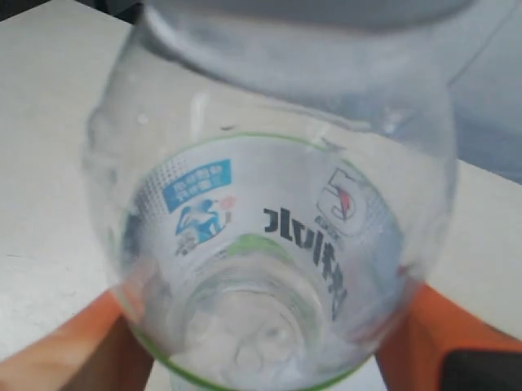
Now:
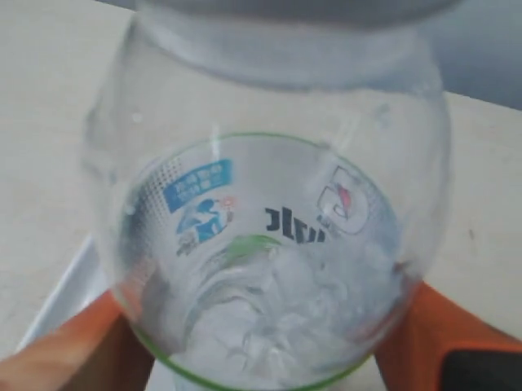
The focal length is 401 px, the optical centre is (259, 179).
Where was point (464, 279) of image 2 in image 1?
out of view
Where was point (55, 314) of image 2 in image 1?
out of view
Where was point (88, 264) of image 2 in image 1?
out of view
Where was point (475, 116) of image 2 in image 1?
out of view
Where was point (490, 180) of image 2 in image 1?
out of view
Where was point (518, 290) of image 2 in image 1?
out of view
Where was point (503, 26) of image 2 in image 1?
out of view
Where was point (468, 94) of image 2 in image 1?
out of view
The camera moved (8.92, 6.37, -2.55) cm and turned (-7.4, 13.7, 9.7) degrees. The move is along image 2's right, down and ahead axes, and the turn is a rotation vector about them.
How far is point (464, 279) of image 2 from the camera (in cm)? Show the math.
Match in image 1: out of view, so can't triangulate
Estimated depth ~ 33.0 cm
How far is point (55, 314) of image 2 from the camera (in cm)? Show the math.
Match in image 1: out of view, so can't triangulate
Estimated depth ~ 28.6 cm
